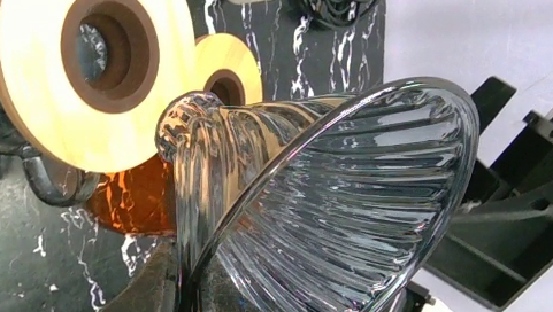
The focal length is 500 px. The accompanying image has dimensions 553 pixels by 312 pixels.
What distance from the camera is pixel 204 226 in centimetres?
13.2

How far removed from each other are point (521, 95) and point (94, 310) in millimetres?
625

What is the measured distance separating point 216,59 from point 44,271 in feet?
0.73

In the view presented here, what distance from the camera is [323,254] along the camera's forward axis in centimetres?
17.1

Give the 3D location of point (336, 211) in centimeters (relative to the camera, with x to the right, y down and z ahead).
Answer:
(1.9, 1.9, 16.9)

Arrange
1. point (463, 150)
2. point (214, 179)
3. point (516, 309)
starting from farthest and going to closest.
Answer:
point (516, 309), point (463, 150), point (214, 179)

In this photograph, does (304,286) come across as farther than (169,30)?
No

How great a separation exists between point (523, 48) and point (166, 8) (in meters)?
0.60

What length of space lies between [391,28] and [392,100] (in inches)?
27.20

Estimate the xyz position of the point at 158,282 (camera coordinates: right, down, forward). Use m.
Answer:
(-0.026, 0.028, 0.104)

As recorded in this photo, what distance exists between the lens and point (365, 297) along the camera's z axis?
17.7cm

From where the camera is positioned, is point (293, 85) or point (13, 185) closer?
point (13, 185)

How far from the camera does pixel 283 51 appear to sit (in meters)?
0.56

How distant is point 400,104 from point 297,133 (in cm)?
3.2

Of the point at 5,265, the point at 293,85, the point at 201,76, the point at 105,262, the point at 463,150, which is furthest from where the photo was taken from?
the point at 293,85

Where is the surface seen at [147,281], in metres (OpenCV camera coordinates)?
(-0.028, 0.028, 0.105)

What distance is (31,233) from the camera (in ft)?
1.05

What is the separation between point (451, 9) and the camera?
762 millimetres

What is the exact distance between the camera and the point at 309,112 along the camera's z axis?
0.14m

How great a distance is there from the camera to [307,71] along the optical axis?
610 millimetres

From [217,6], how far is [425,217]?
1.125ft

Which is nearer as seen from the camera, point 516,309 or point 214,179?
point 214,179

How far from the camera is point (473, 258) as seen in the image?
29.2 cm
